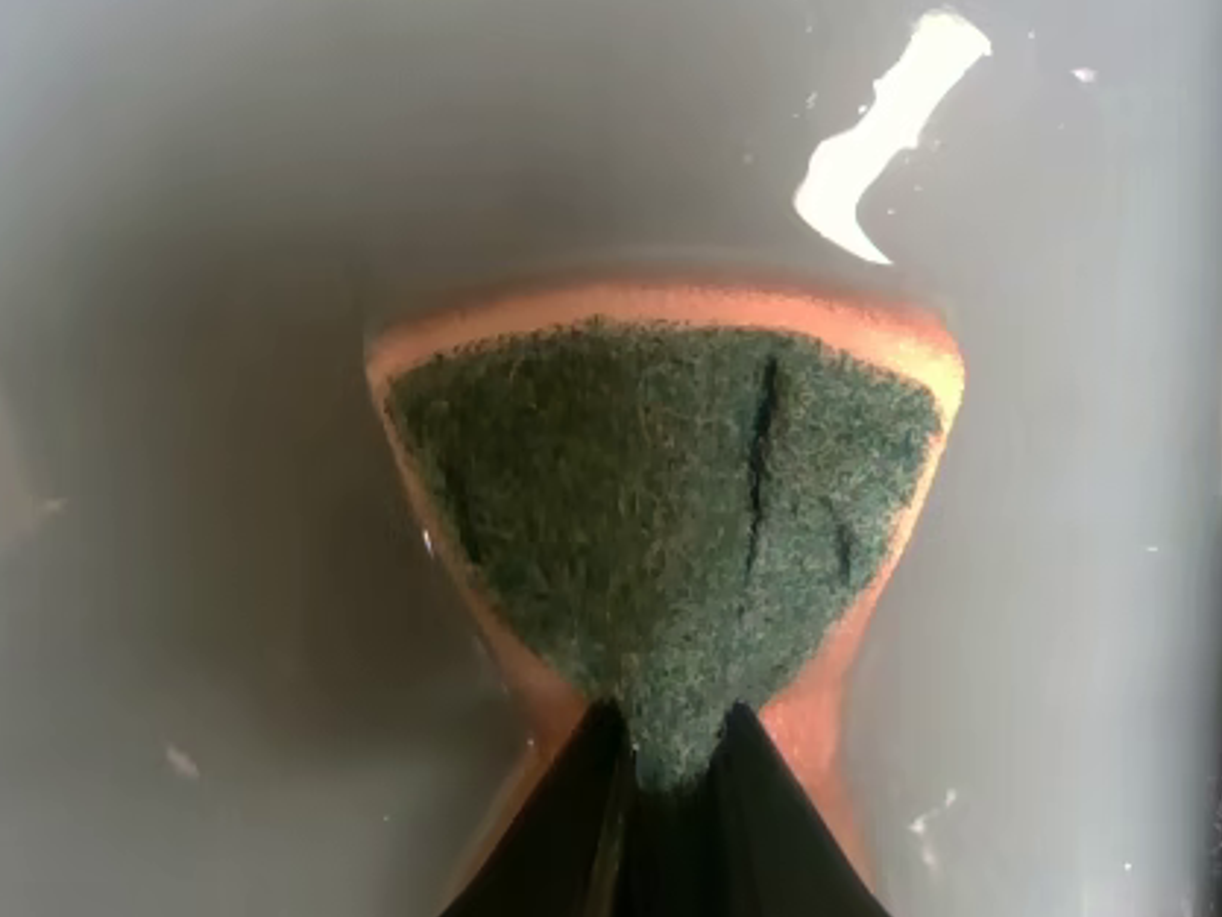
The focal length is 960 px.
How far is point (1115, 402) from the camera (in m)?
0.103
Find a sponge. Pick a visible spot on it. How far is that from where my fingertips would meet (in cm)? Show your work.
Where the fingertips would meet: at (660, 752), depth ≈ 9.5 cm
Sponge: at (669, 440), depth ≈ 9.0 cm
Ahead = object depth − fingertip depth = 9.0 − 9.5 = -0.5 cm
Right of the fingertips ≈ 0.1 cm
Down from the fingertips ≈ -3.1 cm
Distance = √(ahead² + right² + down²) = √((-0.5)² + 0.1² + (-3.1)²) = 3.1 cm
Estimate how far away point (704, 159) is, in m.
0.096
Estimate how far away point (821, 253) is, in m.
0.098
